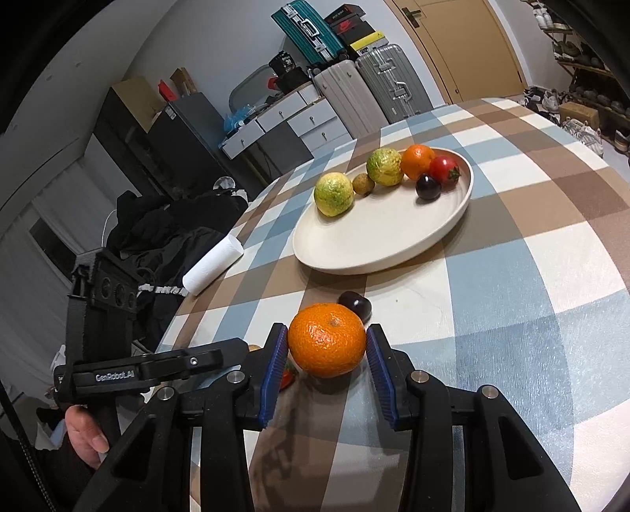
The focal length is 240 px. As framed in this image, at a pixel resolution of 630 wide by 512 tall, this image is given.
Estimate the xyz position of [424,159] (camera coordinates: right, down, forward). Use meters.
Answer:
(0.101, -0.117, 0.217)

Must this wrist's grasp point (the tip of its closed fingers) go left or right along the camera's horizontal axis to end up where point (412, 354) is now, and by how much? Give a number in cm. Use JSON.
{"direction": "right", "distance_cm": 5.0}

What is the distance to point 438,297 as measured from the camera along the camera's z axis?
0.149 metres

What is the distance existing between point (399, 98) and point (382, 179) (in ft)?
5.075

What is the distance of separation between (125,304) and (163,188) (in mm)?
2848

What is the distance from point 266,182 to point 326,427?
2.431m

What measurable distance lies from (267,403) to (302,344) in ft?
0.144

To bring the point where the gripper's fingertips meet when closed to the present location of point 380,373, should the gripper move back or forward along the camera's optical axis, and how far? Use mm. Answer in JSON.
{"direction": "back", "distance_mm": 47}

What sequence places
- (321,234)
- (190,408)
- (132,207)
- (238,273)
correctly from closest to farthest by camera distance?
(190,408) < (321,234) < (238,273) < (132,207)

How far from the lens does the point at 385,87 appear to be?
1.241 m

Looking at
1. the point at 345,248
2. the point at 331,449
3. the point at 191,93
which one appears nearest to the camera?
the point at 331,449

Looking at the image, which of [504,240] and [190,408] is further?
[504,240]

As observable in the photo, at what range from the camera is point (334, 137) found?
161.9 centimetres

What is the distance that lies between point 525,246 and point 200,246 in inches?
30.52

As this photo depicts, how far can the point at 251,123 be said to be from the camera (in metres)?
1.583

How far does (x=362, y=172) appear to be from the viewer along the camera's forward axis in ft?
0.995

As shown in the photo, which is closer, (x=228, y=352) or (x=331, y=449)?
(x=331, y=449)

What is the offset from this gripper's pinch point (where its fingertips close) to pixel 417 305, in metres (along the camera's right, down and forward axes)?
(0.060, -0.014, 0.025)

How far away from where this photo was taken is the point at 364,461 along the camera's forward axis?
0.102 m

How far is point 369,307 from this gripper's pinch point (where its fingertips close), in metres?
0.044

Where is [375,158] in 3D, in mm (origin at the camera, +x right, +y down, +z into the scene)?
(54, -127, 244)

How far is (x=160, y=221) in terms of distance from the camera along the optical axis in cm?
68.9

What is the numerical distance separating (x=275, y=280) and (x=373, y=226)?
0.128 meters

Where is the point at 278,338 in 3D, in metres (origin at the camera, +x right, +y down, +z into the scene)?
(-0.021, 0.029, 0.101)

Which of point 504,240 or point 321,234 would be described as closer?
point 504,240

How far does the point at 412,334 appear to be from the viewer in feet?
0.467

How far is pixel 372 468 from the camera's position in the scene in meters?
0.096
